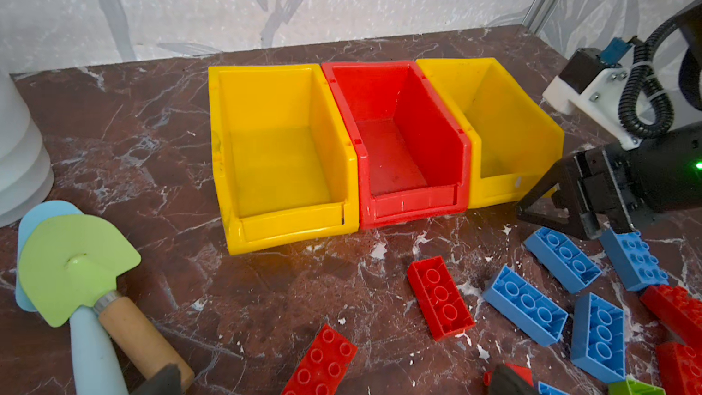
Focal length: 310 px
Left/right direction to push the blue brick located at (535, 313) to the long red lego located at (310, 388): left.
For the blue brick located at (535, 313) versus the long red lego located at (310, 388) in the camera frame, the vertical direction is up.
